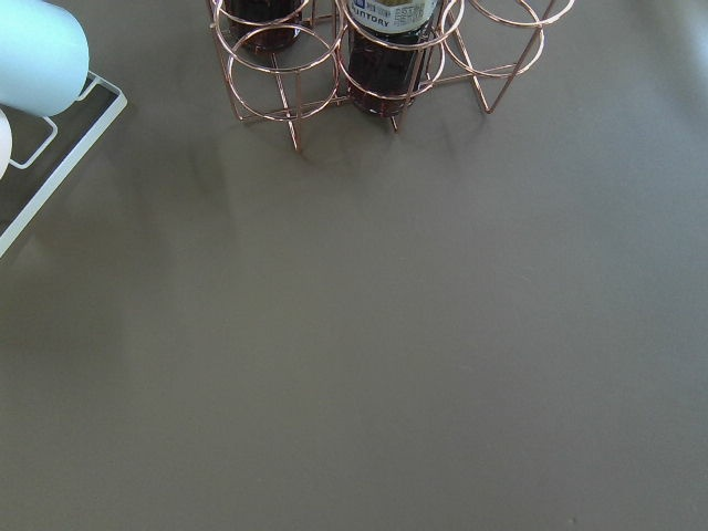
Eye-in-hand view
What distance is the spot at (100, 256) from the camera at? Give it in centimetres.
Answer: 40.8
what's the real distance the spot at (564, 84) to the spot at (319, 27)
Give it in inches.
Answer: 9.3
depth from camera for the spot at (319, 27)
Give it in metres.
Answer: 0.480
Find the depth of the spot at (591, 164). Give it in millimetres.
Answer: 466
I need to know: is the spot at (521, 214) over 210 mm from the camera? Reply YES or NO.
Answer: YES.
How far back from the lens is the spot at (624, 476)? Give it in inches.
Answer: 15.6
